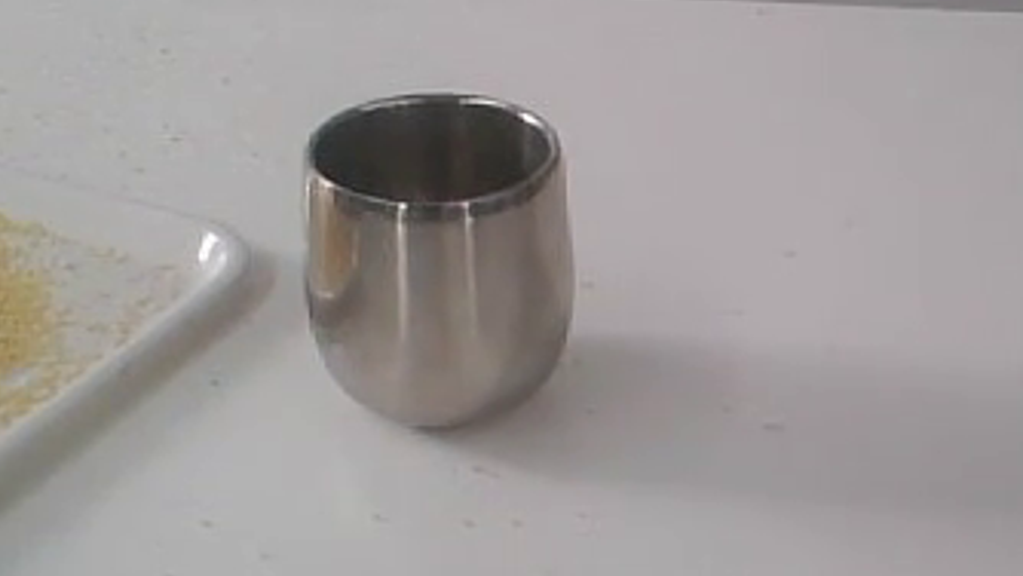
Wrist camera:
Input: Let me know whether the small steel cup exceeds 16 centimetres in width.
Output: no
